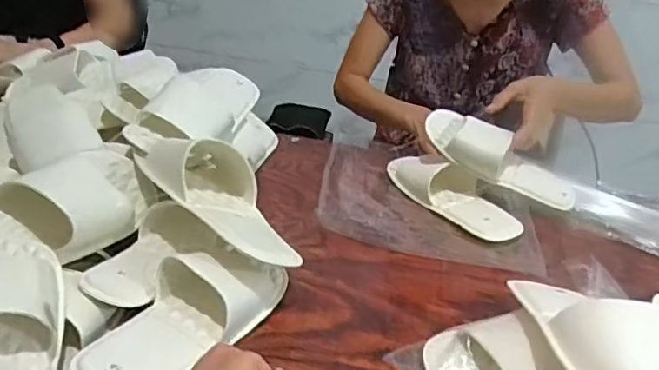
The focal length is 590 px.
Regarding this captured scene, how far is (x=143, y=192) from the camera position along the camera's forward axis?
0.68 meters

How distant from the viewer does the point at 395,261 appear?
0.69m

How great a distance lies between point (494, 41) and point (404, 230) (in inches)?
20.22

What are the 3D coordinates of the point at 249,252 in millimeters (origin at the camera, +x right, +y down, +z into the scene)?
(-74, 63, 550)

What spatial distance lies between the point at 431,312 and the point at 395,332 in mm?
53

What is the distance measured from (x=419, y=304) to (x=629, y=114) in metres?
0.63

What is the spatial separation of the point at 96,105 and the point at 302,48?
162.9 cm

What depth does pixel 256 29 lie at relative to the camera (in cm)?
232.6

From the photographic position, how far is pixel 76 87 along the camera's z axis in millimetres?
807

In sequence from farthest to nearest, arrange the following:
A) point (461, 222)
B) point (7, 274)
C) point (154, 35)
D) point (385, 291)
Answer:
point (154, 35)
point (461, 222)
point (385, 291)
point (7, 274)

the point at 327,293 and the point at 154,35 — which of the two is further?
the point at 154,35

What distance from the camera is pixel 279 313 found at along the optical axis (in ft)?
1.90

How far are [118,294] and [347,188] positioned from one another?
37.3 cm

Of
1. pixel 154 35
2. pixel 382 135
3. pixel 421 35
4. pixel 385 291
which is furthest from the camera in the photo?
pixel 154 35

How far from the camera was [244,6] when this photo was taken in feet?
7.58

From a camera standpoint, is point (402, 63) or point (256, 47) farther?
point (256, 47)

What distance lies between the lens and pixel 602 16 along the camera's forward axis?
40.97 inches

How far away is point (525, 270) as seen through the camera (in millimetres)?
699

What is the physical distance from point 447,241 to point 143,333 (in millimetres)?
384

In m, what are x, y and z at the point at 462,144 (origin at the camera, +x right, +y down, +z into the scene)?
(0.184, -0.056, 0.813)

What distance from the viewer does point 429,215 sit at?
2.599ft

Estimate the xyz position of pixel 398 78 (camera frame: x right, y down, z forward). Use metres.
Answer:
(0.144, -0.222, 1.231)

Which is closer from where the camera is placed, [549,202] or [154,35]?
[549,202]
